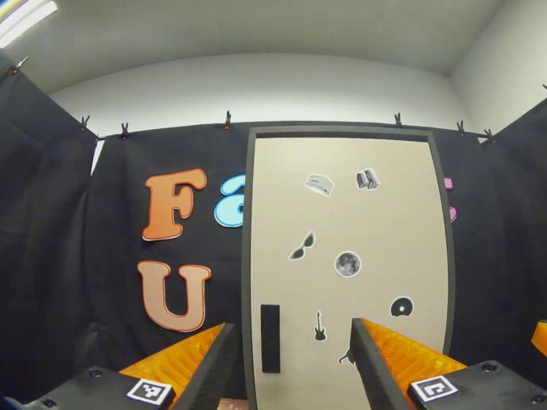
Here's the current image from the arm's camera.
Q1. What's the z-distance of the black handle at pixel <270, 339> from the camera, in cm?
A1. The z-distance from the camera to the black handle at pixel <270, 339> is 36.5 centimetres.

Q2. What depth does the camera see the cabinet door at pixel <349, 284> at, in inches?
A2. From the viewpoint of this photo, the cabinet door at pixel <349, 284> is 15.2 inches away.

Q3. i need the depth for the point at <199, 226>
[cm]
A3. Seen from the camera, the point at <199, 226> lies at a depth of 90.6 centimetres.

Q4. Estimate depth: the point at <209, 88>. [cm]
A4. Relative to the camera, the point at <209, 88> sits at a depth of 170.6 centimetres.

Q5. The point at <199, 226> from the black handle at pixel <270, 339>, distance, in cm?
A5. The point at <199, 226> and the black handle at pixel <270, 339> sit about 62.2 centimetres from each other.

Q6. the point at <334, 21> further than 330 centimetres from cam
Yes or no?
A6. no

